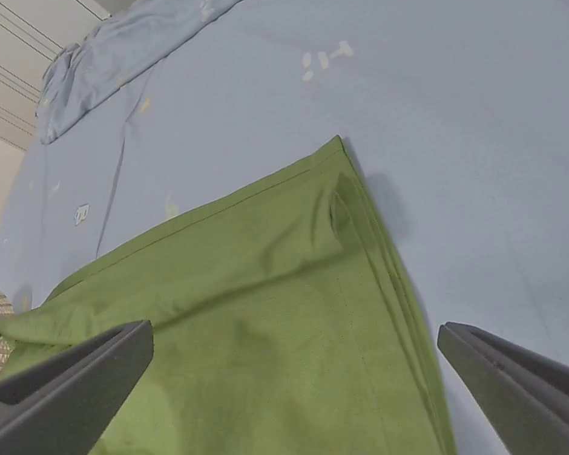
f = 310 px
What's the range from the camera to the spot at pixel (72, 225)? 0.429 m.
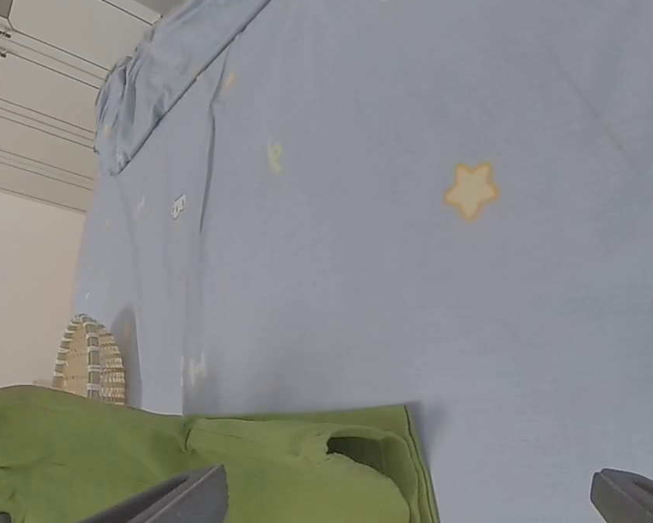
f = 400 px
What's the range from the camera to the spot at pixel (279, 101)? 0.416 m.
